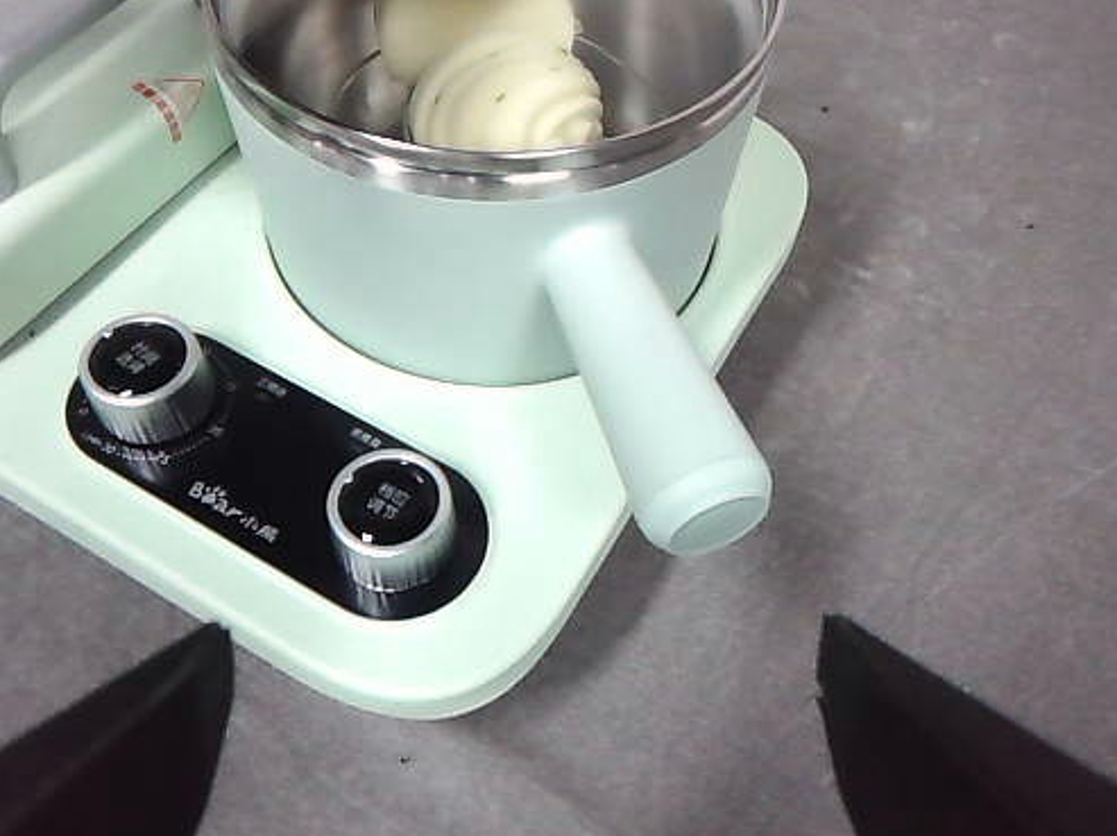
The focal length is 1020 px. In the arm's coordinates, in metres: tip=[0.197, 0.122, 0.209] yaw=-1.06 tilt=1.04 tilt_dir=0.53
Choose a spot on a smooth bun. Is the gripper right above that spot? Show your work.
Smooth bun: pixel (458, 5)
Where the gripper would land: below the image
Gap right in the image: about -0.025 m
Gap up in the image: about 0.236 m
Image right, in the arm's axes = (cos(yaw), sin(yaw)) = (cos(-1.06), sin(-1.06)) = (0.489, -0.872)
Image up, in the arm's axes = (-sin(yaw), cos(yaw)) = (0.872, 0.489)
Move = gap right * image right + gap up * image up = -0.025 * (0.489, -0.872) + 0.236 * (0.872, 0.489) = (0.194, 0.137) m
New position = tip + move = (0.197, 0.122) + (0.194, 0.137) = (0.391, 0.259) m
Length of the move = sqrt(0.194^2 + 0.137^2) = 0.237 m
Lined up (within 0.02 m)? 0.237 >= 0.02, so no
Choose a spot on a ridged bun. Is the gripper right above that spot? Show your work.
Ridged bun: pixel (504, 94)
Where the gripper would land: below the image
Gap right in the image: about -0.010 m
Gap up in the image: about 0.197 m
Image right, in the arm's axes = (cos(yaw), sin(yaw)) = (cos(-1.06), sin(-1.06)) = (0.489, -0.872)
Image up, in the arm's axes = (-sin(yaw), cos(yaw)) = (0.872, 0.489)
Move = gap right * image right + gap up * image up = -0.010 * (0.489, -0.872) + 0.197 * (0.872, 0.489) = (0.167, 0.105) m
New position = tip + move = (0.197, 0.122) + (0.167, 0.105) = (0.364, 0.227) m
Length of the move = sqrt(0.167^2 + 0.105^2) = 0.197 m
Lined up (within 0.02 m)? 0.197 >= 0.02, so no
